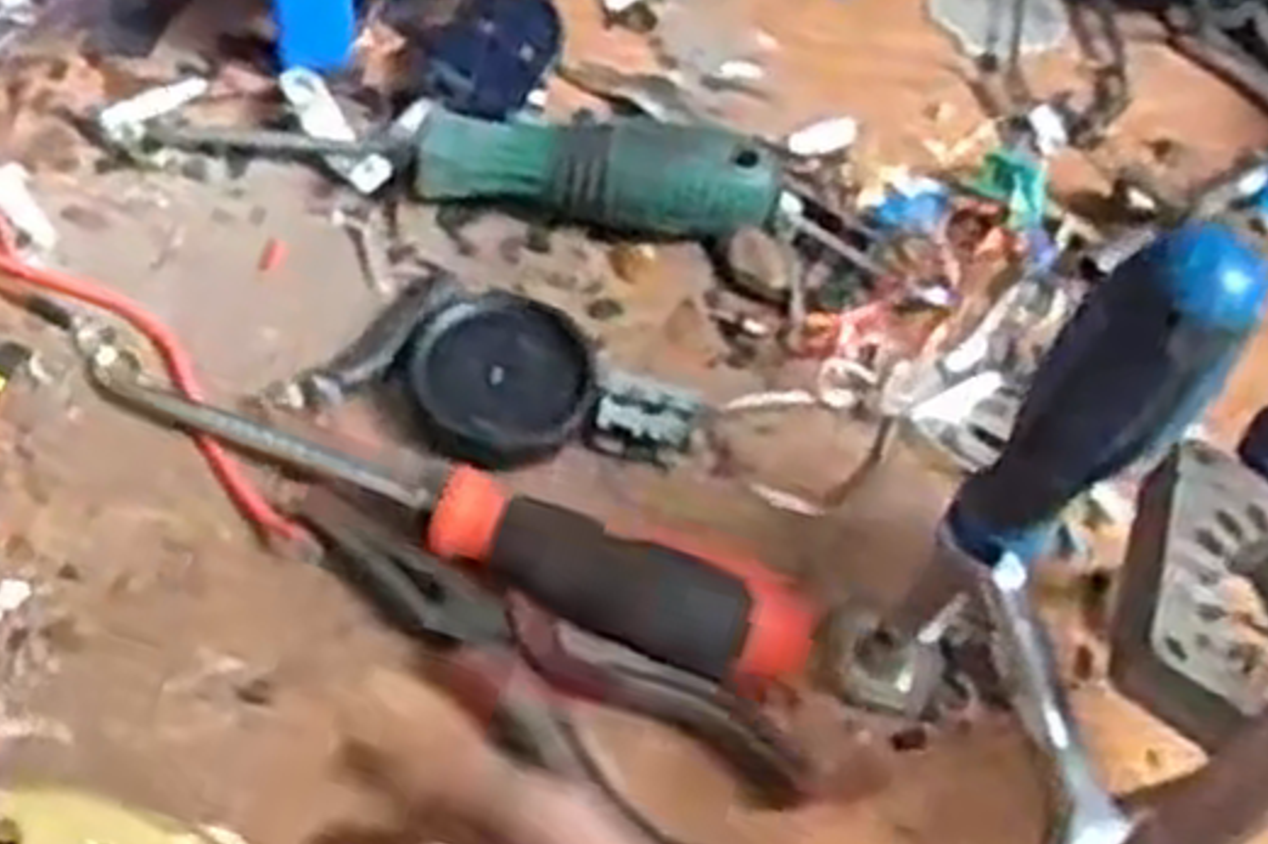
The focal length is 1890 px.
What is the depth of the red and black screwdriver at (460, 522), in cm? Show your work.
Edges: (99, 391), (813, 644)
Actual span across the line of sight ≈ 20.6 cm
Apparent span = sqrt((813 - 99)^2 + (644 - 391)^2) = 757 px
Distance from the camera = focal length * actual span / apparent span = 1890 * 20.6 / 757 = 51.4 cm
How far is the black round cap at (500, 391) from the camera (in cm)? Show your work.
Edges: (403, 380), (597, 380)
Actual span across the line of sight ≈ 5.6 cm
Apparent span = 597 - 403 = 194 px
Distance from the camera = focal length * actual span / apparent span = 1890 * 5.6 / 194 = 54.6 cm
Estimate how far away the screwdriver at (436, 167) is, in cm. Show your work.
Edges: (153, 130), (778, 211)
Actual span across the line of sight ≈ 19.3 cm
Apparent span = sqrt((778 - 153)^2 + (211 - 130)^2) = 630 px
Distance from the camera = focal length * actual span / apparent span = 1890 * 19.3 / 630 = 57.9 cm
